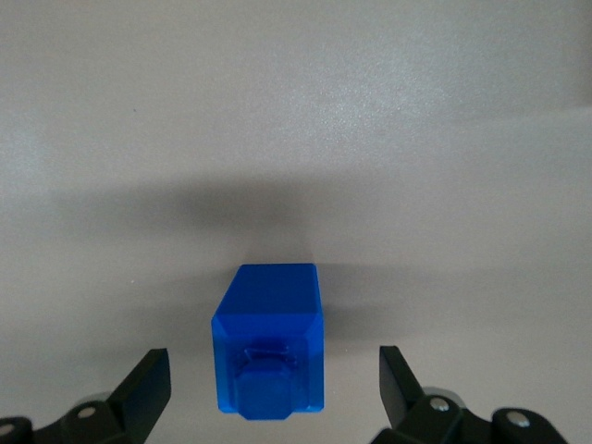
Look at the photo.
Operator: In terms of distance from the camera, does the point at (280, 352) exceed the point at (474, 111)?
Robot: no
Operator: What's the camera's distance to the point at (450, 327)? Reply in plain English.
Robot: 21.5 centimetres from the camera.
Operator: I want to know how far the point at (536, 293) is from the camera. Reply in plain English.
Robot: Around 21.0 centimetres.
